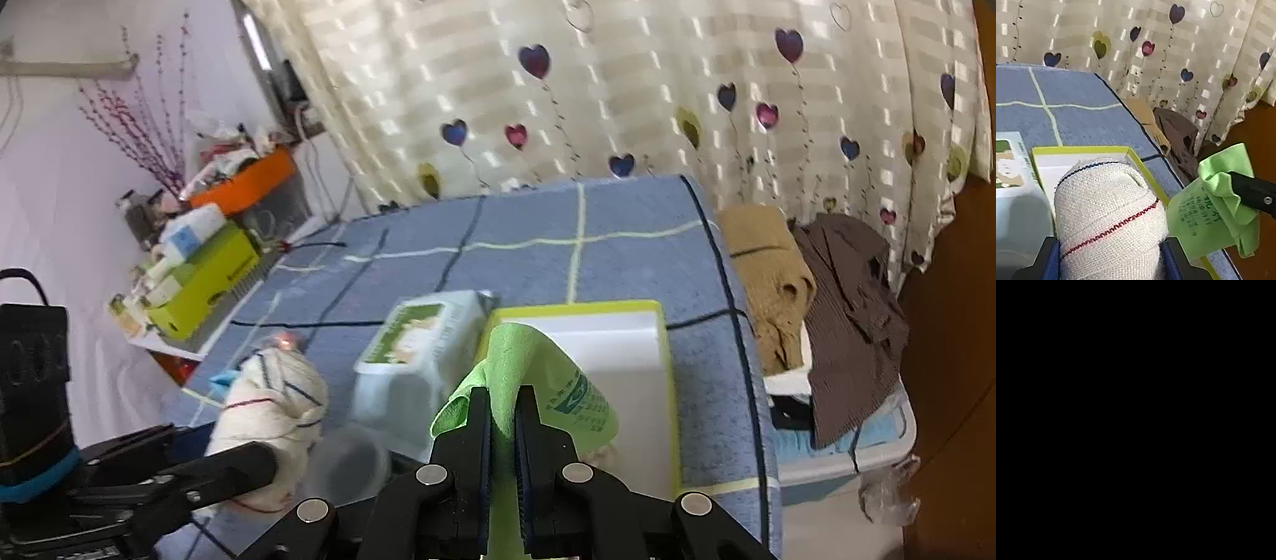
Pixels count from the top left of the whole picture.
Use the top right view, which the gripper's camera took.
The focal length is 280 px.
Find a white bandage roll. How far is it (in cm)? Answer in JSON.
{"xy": [1111, 205], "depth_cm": 10.8}
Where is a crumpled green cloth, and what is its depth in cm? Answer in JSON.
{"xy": [1220, 214], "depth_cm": 19.4}
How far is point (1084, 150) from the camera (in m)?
0.382
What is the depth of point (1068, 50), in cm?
66.9
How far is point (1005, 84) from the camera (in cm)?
49.9
